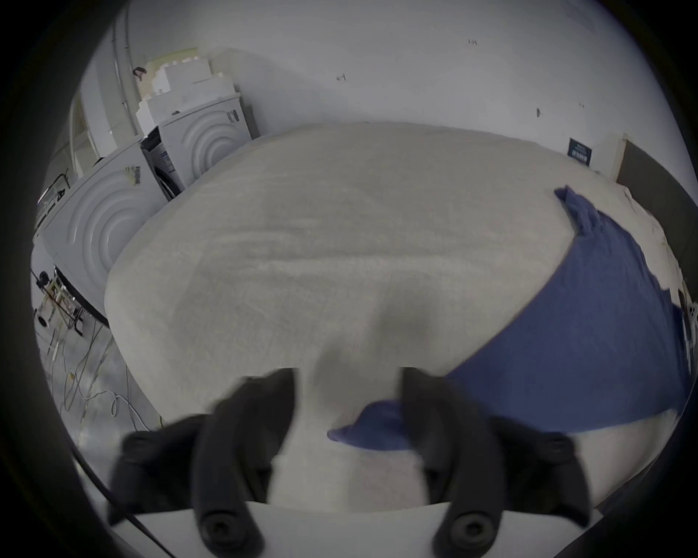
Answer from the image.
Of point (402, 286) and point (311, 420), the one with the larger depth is point (402, 286).
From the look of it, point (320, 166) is 41.7 centimetres from the camera.
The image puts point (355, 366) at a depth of 15.4 centimetres.
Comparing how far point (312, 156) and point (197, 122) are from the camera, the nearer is point (312, 156).
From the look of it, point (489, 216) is 24.5 centimetres from the camera.
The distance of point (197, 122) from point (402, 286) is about 117.5 centimetres.
